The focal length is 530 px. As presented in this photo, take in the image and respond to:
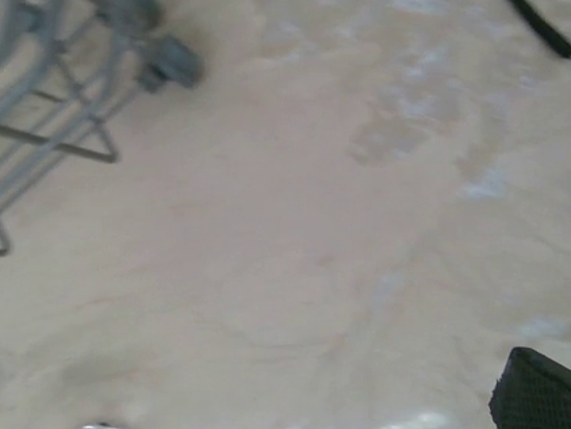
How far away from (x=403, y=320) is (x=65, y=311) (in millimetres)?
203

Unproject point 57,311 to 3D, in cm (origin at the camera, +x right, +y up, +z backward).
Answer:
(-14.4, -6.1, -32.6)

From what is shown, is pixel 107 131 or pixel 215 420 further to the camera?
pixel 107 131

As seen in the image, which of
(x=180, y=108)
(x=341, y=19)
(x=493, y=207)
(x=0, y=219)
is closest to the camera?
(x=493, y=207)

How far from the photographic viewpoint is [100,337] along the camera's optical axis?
1.040ft

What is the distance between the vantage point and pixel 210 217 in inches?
11.96

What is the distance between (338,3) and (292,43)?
33 millimetres

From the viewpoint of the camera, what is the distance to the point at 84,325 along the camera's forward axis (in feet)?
1.052

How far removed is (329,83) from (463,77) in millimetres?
68

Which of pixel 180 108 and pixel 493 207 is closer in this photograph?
pixel 493 207

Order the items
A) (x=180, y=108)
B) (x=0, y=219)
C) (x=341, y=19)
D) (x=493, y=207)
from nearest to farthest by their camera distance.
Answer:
(x=493, y=207), (x=341, y=19), (x=180, y=108), (x=0, y=219)

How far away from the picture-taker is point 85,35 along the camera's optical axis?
1.089 ft

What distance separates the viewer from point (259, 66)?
0.989 ft

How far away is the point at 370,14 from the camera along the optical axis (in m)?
0.287

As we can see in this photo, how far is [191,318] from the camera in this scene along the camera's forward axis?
0.994 feet

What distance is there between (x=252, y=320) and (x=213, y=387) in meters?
0.044

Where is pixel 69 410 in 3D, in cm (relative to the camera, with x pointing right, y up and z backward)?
(-13.2, -12.0, -31.9)

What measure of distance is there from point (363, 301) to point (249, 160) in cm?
9.8

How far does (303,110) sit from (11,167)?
20.2 centimetres

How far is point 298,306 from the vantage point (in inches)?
11.33

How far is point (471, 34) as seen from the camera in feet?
0.896

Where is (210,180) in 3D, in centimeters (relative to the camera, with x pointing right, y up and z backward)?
(-4.4, 2.0, -30.5)

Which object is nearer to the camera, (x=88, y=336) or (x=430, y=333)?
(x=430, y=333)
